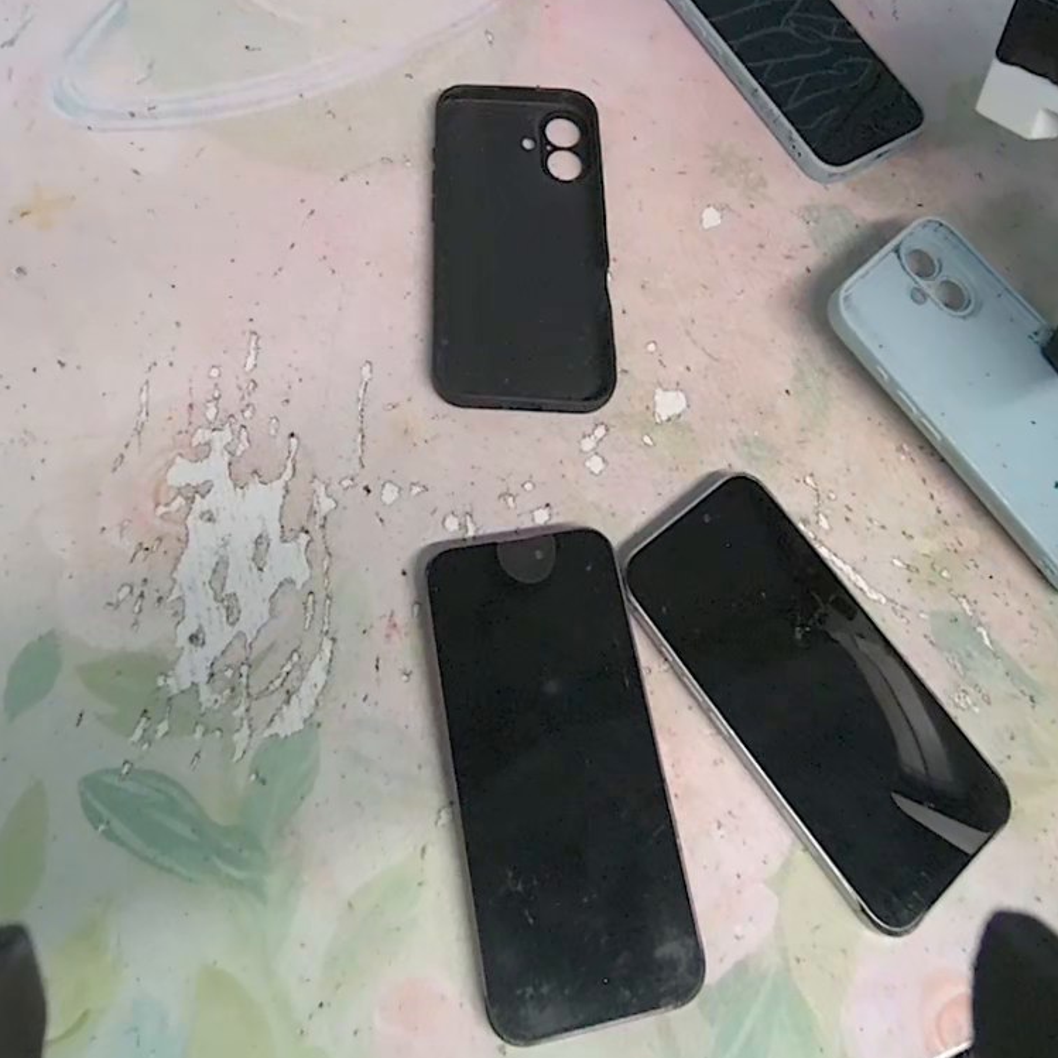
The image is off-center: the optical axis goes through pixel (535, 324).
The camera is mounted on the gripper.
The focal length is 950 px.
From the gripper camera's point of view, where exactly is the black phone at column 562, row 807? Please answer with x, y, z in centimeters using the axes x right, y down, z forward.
[2.0, 12.1, 31.3]
